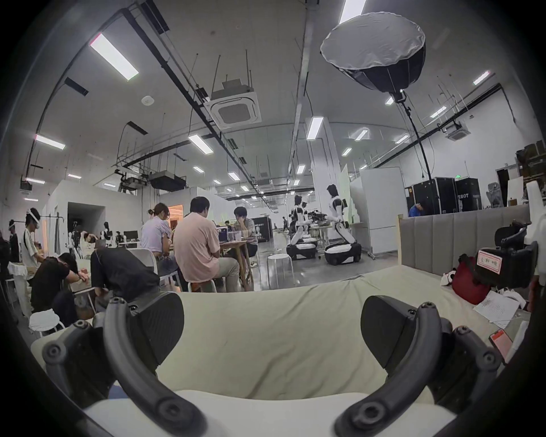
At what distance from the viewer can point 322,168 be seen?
19.297 feet

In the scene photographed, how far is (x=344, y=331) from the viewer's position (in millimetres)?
455

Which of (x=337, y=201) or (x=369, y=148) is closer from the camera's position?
(x=337, y=201)

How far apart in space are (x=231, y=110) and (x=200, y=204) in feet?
7.703

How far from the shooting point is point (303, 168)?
707.8 centimetres

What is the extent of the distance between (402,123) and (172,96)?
9.384 metres

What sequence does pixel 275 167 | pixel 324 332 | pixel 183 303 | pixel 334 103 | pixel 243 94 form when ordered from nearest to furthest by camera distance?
pixel 324 332, pixel 183 303, pixel 243 94, pixel 334 103, pixel 275 167

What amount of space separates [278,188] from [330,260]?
6029mm

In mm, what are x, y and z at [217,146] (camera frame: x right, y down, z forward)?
(-2326, -2999, 6056)

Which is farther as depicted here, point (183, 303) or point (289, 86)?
point (289, 86)

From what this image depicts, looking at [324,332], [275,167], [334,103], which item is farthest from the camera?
[275,167]

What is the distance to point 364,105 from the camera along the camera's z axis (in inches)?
179.08

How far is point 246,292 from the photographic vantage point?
96.9 cm

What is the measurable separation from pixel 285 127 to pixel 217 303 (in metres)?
6.824

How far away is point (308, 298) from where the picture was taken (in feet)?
2.628

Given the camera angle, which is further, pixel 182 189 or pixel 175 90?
pixel 182 189

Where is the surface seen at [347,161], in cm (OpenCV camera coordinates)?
(343.8, -267.7, 676.6)

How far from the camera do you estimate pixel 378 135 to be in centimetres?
603.0

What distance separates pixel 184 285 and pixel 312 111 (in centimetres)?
665.8

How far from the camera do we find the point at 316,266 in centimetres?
303.6

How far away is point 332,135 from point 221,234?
6094mm

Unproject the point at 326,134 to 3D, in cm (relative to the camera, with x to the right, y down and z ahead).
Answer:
(215.5, -345.0, 580.4)

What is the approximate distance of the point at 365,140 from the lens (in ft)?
20.438
